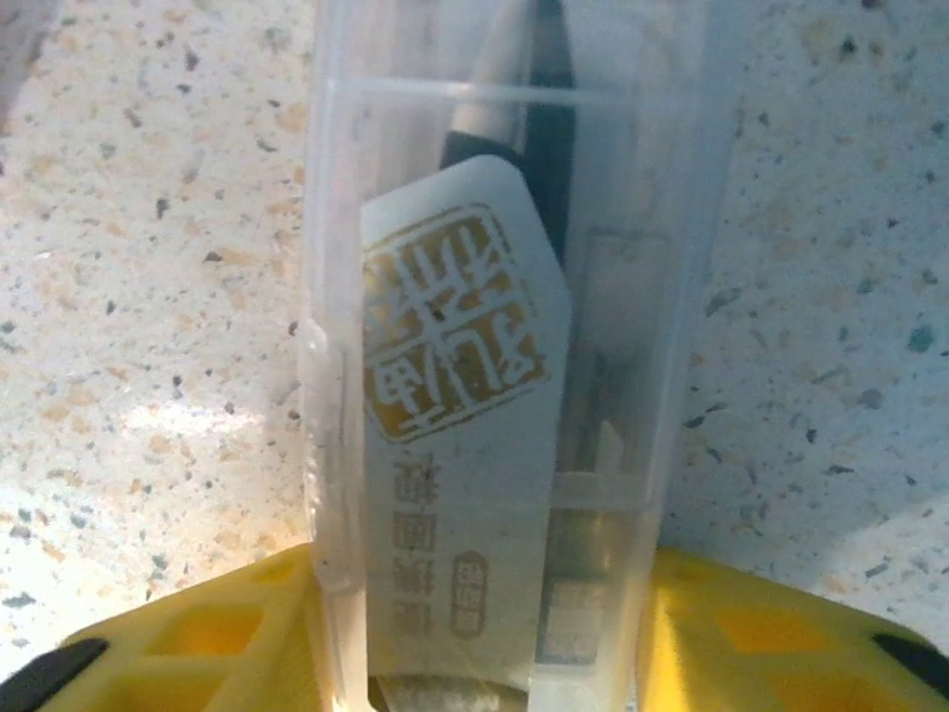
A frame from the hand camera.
In reality, the white label at column 452, row 341 is 0.023 meters wide.
The school supplies at column 445, row 371 has a depth from the camera of 0.065 meters.
